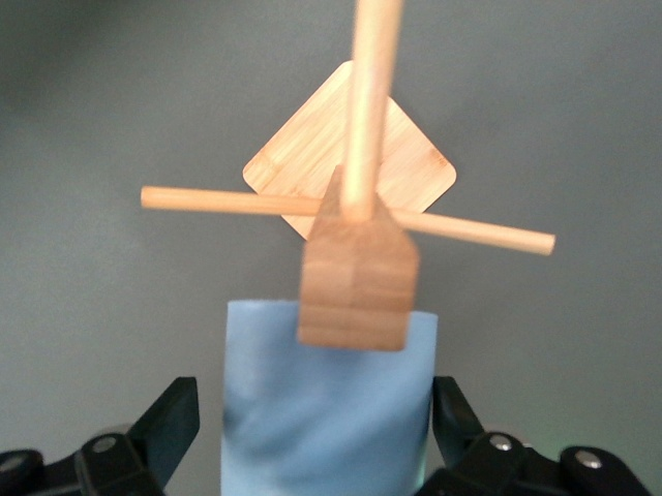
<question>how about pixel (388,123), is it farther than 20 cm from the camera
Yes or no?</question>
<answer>yes</answer>
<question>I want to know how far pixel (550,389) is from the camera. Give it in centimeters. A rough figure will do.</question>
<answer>47 cm</answer>
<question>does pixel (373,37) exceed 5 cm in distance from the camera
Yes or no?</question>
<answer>yes</answer>
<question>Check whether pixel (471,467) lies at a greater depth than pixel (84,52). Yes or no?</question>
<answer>no</answer>
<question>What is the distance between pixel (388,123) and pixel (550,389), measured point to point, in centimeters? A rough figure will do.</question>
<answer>36 cm</answer>
